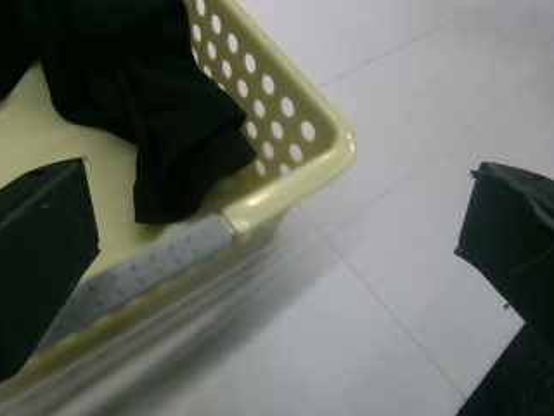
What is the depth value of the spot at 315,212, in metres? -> 0.226 metres
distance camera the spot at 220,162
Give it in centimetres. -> 18.0 centimetres
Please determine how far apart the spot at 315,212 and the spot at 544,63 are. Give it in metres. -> 0.307 metres
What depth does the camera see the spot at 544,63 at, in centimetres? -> 37.2 centimetres
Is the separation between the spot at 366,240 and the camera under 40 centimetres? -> yes
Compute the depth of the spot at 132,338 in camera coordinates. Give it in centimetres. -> 16.8 centimetres
